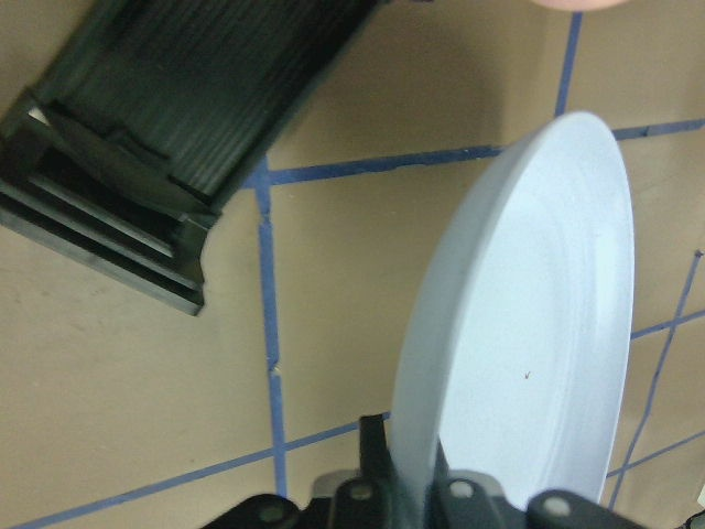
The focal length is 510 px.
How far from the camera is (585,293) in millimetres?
235

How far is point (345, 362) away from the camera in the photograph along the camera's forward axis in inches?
16.57

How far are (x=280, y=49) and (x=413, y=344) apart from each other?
0.208 m

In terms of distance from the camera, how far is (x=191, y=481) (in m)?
0.407

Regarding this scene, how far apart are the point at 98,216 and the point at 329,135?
15.3cm

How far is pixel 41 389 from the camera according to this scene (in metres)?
0.325

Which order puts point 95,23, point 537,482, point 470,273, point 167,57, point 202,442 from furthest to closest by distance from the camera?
point 202,442, point 537,482, point 167,57, point 95,23, point 470,273

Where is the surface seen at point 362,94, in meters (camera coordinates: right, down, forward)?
(0.005, -0.111, 0.328)

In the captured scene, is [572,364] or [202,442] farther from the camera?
[202,442]

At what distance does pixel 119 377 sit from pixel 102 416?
0.033 meters

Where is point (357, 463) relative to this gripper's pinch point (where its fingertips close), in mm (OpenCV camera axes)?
(-11, 127, 319)

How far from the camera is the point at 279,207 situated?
33.8 cm

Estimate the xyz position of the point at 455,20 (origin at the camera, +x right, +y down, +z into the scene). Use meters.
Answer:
(0.065, -0.161, 0.333)

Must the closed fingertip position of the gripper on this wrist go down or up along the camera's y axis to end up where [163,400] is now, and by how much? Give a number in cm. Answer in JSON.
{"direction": "down", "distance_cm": 3.8}

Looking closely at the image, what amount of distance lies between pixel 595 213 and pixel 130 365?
29.8cm

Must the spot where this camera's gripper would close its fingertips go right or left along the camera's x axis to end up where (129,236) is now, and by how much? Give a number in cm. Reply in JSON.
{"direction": "left", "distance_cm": 12.2}

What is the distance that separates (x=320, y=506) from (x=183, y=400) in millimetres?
285

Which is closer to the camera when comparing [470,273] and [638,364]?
[470,273]

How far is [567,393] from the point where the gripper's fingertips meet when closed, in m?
0.125

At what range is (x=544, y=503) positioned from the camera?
107mm

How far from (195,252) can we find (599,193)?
21.5cm

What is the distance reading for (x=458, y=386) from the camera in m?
0.235

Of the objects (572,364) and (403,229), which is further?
(403,229)

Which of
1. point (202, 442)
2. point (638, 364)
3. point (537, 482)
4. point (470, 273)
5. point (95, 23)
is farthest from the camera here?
point (638, 364)

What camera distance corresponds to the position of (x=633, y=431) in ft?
2.232

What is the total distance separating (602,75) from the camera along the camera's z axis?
40.3cm

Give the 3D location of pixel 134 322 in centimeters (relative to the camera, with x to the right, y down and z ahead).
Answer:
(-14.3, 3.6, 33.1)
